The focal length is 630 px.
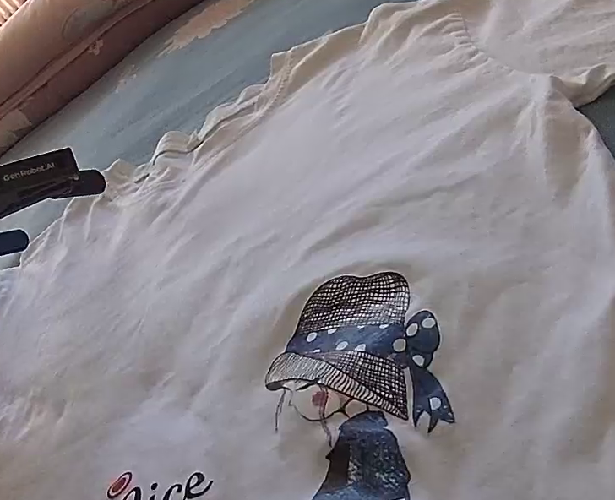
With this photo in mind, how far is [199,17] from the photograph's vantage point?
82.4 cm

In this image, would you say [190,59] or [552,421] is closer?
[552,421]

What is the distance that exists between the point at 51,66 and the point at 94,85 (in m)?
0.103

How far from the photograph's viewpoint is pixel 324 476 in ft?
0.623

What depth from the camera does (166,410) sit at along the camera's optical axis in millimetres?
261

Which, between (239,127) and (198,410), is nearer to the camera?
(198,410)

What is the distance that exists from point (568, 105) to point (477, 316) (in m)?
0.099

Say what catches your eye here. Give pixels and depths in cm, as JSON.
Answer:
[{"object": "blue dress", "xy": [368, 497], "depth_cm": 17.6}, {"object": "white long-sleeved shirt", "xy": [410, 218], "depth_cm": 25.4}]

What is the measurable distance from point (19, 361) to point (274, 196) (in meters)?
0.214

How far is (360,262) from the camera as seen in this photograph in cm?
25.3

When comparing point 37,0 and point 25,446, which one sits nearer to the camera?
point 25,446

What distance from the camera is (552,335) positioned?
7.02 inches

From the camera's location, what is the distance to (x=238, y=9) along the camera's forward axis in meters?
0.728

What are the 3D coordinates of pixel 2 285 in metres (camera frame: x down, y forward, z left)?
(0.020, 0.519, 0.272)

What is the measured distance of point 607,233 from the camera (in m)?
0.188

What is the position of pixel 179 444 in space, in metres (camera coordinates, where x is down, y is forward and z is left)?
(0.076, 0.239, 0.052)

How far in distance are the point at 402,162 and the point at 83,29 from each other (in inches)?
33.33

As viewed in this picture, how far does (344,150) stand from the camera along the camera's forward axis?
32.7 centimetres
